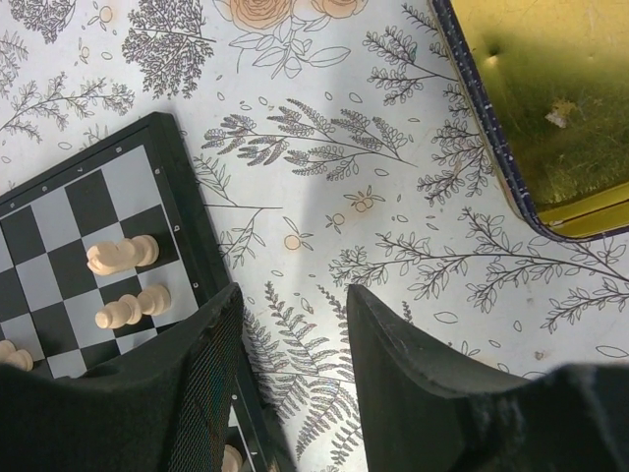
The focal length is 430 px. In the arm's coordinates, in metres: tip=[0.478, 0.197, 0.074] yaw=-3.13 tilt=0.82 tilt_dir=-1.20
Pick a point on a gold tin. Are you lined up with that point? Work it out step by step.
Gold tin: at (595, 108)
Going straight down, the gripper lands at: (345, 262)
Offset right in the picture ~ 0.101 m
Offset up in the picture ~ 0.067 m
Picture right, in the arm's axes = (cos(yaw), sin(yaw)) = (cos(-3.13), sin(-3.13)) = (-1.000, -0.012)
Picture up, in the arm's axes = (-sin(yaw), cos(yaw)) = (0.012, -1.000)
Move = offset right * picture right + offset up * picture up = 0.101 * (-1.000, -0.012) + 0.067 * (0.012, -1.000) = (-0.100, -0.068) m
New position = tip + move = (0.478, 0.197) + (-0.100, -0.068) = (0.378, 0.129) m
Length of the move = sqrt((-0.100)**2 + (-0.068)**2) = 0.121 m
Lined up (within 0.02 m)? 0.121 >= 0.02, so no
